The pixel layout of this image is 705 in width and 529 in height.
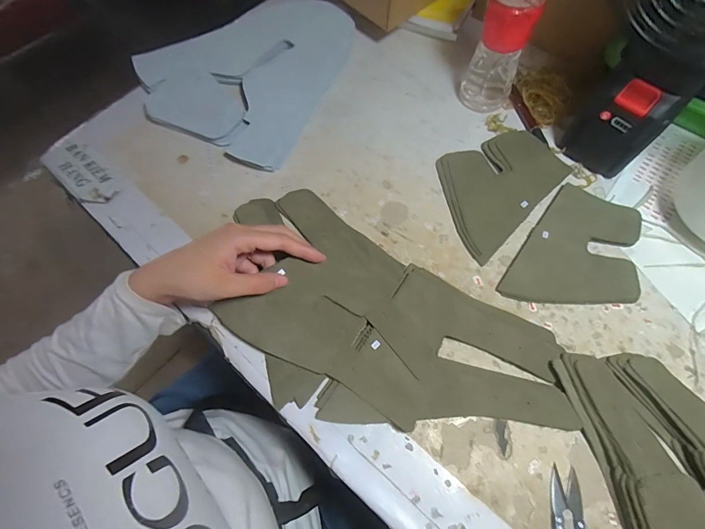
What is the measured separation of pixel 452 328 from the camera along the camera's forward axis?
34.5 centimetres

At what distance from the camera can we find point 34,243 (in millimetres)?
1628

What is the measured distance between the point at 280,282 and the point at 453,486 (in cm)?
22.3

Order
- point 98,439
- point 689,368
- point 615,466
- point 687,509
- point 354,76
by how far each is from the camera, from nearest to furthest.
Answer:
1. point 98,439
2. point 687,509
3. point 615,466
4. point 689,368
5. point 354,76

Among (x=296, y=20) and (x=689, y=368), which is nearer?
(x=689, y=368)

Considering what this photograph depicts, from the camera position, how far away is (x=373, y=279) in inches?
14.33

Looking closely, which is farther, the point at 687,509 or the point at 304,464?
the point at 304,464

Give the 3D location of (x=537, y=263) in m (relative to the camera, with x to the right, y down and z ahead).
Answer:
(0.186, -0.001, 0.374)

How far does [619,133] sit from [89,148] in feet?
1.971

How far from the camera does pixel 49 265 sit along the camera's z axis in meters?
1.639

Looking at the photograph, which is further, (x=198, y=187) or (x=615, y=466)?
(x=198, y=187)

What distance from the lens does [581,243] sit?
15.10 inches

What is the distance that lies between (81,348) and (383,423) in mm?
269

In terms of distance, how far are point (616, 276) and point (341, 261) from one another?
0.269 m

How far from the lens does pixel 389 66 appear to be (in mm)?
503

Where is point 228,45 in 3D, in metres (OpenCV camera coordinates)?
(-0.168, -0.296, 0.504)

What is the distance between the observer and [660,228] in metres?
0.389

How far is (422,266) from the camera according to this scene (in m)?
0.382

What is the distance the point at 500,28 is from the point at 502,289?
25.8 cm

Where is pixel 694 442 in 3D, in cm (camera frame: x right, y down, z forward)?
(26.9, 14.0, 29.2)

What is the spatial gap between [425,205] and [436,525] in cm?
29.6

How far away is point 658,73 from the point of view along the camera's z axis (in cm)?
33.3

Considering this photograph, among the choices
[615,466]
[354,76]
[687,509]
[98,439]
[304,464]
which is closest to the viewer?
[98,439]
